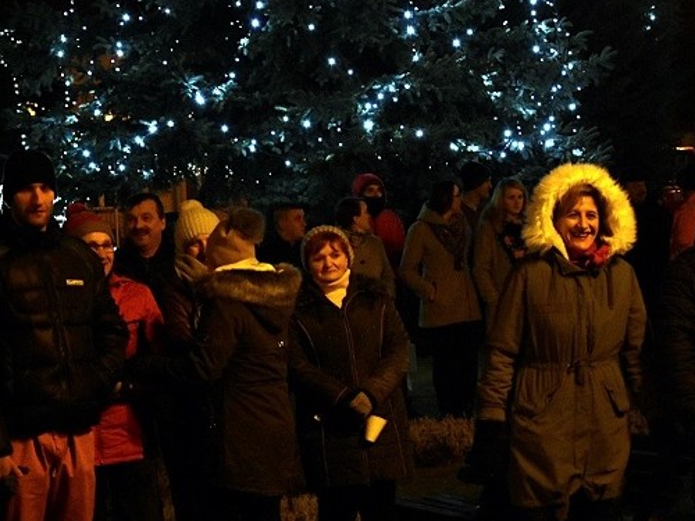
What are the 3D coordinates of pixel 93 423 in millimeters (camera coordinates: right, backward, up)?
(-1108, -8148, -712)

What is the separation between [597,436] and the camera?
8.00m

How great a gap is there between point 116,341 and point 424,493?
471cm

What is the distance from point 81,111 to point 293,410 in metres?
15.2

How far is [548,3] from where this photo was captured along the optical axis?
25380 mm

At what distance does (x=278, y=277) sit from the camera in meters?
8.80

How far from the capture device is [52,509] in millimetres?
8211

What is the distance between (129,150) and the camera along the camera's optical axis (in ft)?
77.5

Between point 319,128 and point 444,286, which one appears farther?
point 319,128

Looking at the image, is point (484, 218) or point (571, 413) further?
point (484, 218)

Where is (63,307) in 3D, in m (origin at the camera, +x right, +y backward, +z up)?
(-1.22, -8.04, -0.20)

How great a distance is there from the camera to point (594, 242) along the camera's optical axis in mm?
8126

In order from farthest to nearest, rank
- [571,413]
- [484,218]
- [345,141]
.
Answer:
[345,141]
[484,218]
[571,413]

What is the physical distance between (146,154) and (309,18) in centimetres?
276

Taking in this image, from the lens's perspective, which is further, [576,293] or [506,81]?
[506,81]

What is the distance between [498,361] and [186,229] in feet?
7.45

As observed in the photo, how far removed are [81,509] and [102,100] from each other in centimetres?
1607

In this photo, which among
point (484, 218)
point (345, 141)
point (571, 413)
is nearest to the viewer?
point (571, 413)

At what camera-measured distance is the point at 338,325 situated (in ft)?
30.1

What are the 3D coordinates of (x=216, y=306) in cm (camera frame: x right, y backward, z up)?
(-61, -865, -21)

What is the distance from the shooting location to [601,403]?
8.00 meters

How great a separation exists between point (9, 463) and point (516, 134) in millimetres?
16154

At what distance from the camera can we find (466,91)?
2264 centimetres
